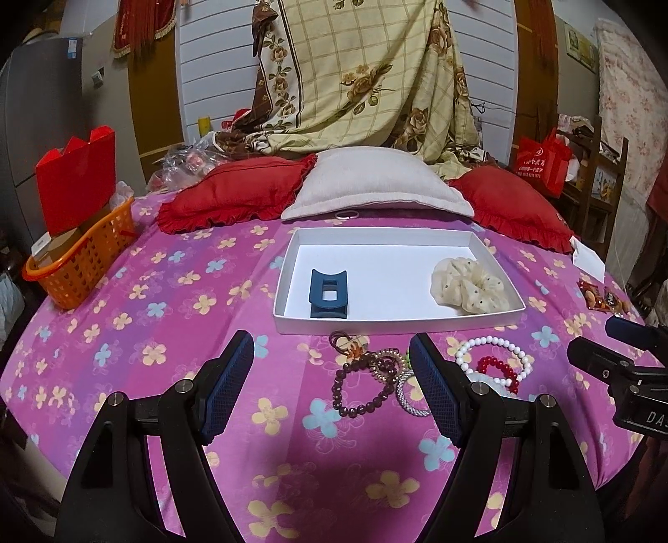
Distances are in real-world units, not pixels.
Now find how far point (279, 66) is from point (131, 250). Reply in plain English. Answer: The distance of point (131, 250) from point (279, 66) is about 891 millimetres.
Identify the one closer to the camera: point (450, 465) or point (410, 182). Reply in plain English. Answer: Of point (410, 182) and point (450, 465), the one nearer the lens is point (450, 465).
Camera-to-point (429, 132) range? Reply in plain English. Answer: In camera coordinates, point (429, 132) has a depth of 921 millimetres.
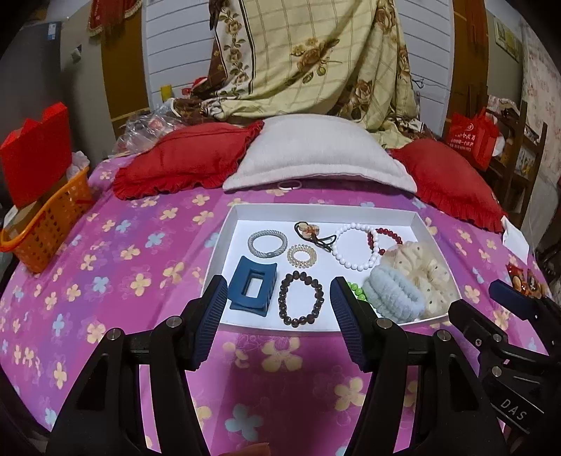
Now find how far point (341, 163) is from point (369, 339). Reply in plain English. Answer: The distance of point (369, 339) from point (341, 163) is about 396 millimetres.
Identify the one closer to the camera: point (341, 163) or point (369, 339). Reply in plain English. Answer: Of point (369, 339) and point (341, 163), the one nearer the lens is point (369, 339).
Camera-to-point (196, 390) range? Reply in plain English. Answer: In camera coordinates, point (196, 390) has a depth of 168 millimetres.
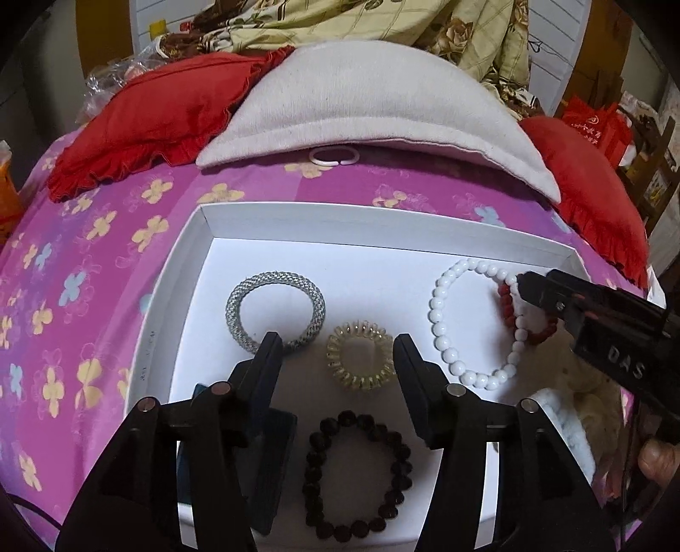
Now find how far point (408, 417) is from point (303, 139). Reply in plain English. Answer: The distance of point (303, 139) from point (408, 417) is about 232 millimetres.
Identify the one closer to the camera: point (408, 417) or point (364, 274). Reply in plain English. Answer: Of point (364, 274) and point (408, 417), the one nearer the lens is point (408, 417).
Camera-to-point (211, 277) range? Reply in plain English. Answer: In camera coordinates, point (211, 277) has a depth of 163 millimetres.
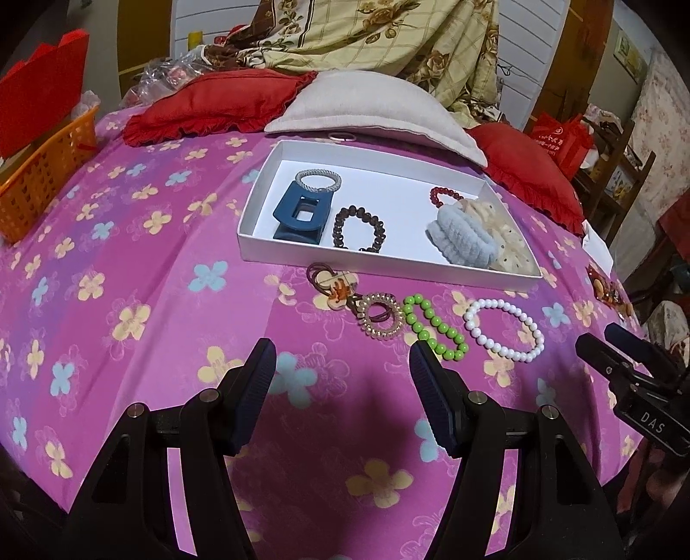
Now find how far point (375, 98) is from point (195, 98). Reply in plain English. Answer: The distance of point (195, 98) from point (375, 98) is about 349 millimetres.
Identify the one closer to the camera: point (375, 98) or point (294, 178). Reply in plain English. Answer: Of point (294, 178) and point (375, 98), the one nearer the lens is point (294, 178).
Camera-to-point (446, 276) range? Reply in plain English. Answer: In camera coordinates, point (446, 276) has a depth of 246 millimetres.
